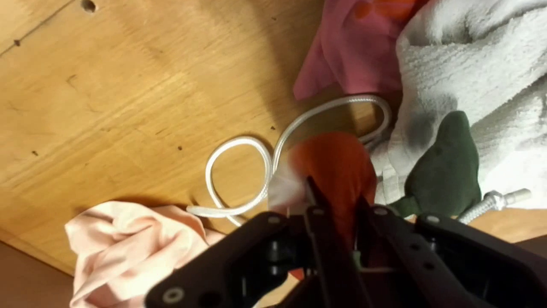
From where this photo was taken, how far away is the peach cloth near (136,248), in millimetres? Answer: 342 mm
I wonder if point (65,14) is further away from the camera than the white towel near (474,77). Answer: Yep
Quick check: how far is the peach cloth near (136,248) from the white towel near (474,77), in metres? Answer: 0.345 m
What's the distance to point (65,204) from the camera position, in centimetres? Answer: 35.4 cm
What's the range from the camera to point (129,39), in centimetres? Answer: 23.9 cm
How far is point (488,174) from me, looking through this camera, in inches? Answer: 9.4 in
